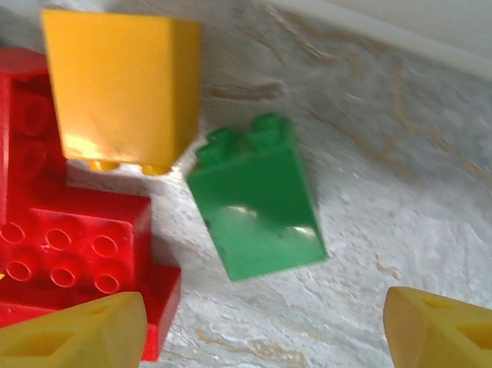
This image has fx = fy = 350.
**Question:** In a frame centered on the green brick @ x=260, y=197 with image x pointing right, is the x coordinate of the orange-yellow brick @ x=123, y=87 positive or negative?
(A) negative
(B) positive
**Answer:** A

**Question:** Sliding the green brick @ x=260, y=197 straight sideways in the image until it meets the orange-yellow brick @ x=123, y=87, which direction would it travel: left or right?
(A) left
(B) right
**Answer:** A

**Question:** In top-left-origin pixel coordinates, would checking whether the y of the green brick @ x=260, y=197 exceeds the y of the orange-yellow brick @ x=123, y=87 return true?
(A) no
(B) yes
**Answer:** B

